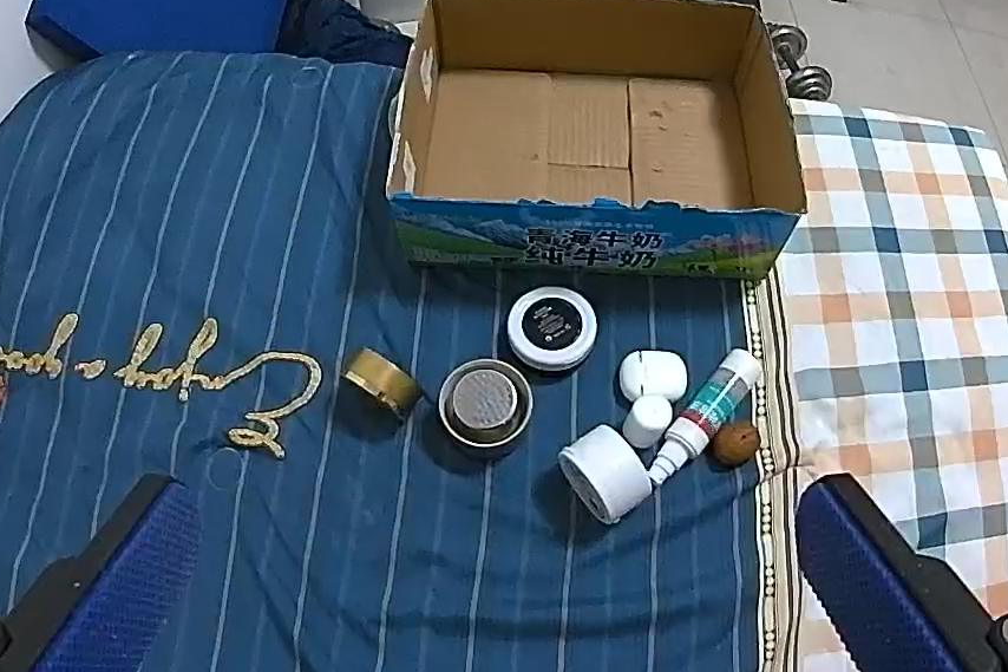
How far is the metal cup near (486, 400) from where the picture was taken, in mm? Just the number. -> 529
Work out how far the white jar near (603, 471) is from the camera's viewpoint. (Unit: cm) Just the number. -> 48.3
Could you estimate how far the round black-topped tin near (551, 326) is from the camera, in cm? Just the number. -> 57.7
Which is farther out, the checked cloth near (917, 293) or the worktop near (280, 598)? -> checked cloth
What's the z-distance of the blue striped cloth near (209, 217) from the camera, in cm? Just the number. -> 64.9
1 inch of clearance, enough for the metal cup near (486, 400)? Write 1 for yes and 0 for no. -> 0
